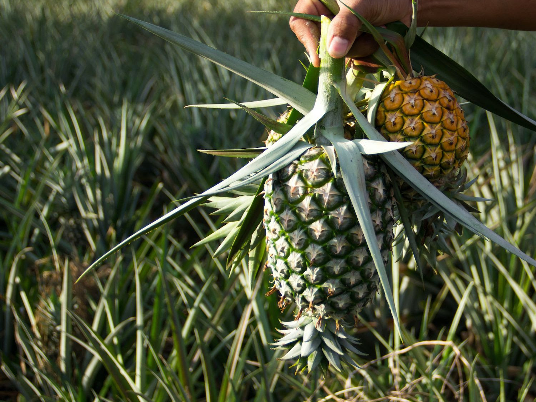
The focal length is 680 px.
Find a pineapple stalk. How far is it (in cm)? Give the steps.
Pixel: (329, 90)
Edge pixels: (326, 17), (329, 144)
Size in the image = sqrt((329 - 326)^2 + (144 - 17)^2) = 127 px
Physical size: about 11.8 cm
Distance from the camera = focal length * physical size / size in the image = 680 * 11.8 / 127 = 63.2 cm
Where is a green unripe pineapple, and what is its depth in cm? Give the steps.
Pixel: (323, 251)
Edge pixels: (321, 364), (323, 148)
Size in the image = sqrt((323 - 321)^2 + (364 - 148)^2) = 216 px
Physical size: about 19.4 cm
Distance from the camera = focal length * physical size / size in the image = 680 * 19.4 / 216 = 61.1 cm
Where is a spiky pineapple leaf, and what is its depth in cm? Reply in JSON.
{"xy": [450, 205], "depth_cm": 56.4}
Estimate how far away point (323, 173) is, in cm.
59.9
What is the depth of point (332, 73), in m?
0.632
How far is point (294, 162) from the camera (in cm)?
61.3
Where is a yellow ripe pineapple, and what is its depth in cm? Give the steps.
Pixel: (426, 127)
Edge pixels: (397, 80), (456, 177)
Size in the image = sqrt((456 - 397)^2 + (177 - 80)^2) = 114 px
Physical size: about 10.6 cm
Distance from the camera = focal length * physical size / size in the image = 680 * 10.6 / 114 = 63.2 cm
